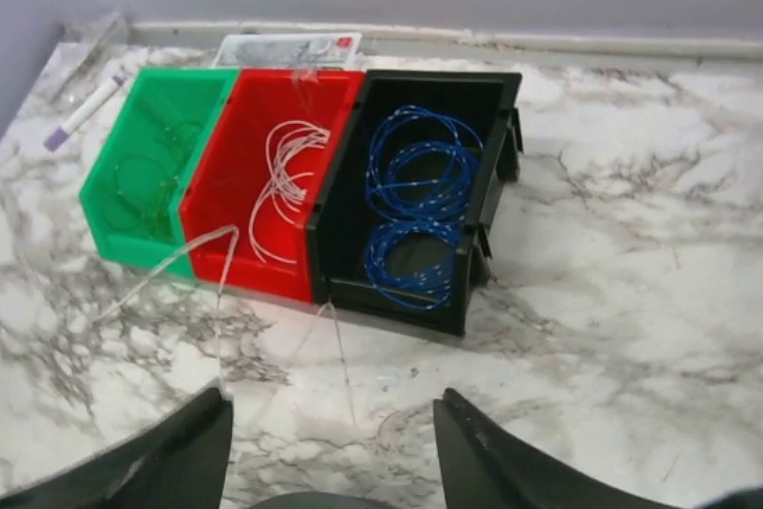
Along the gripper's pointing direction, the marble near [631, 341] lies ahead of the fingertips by 0.15 m.
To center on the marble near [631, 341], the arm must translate right.
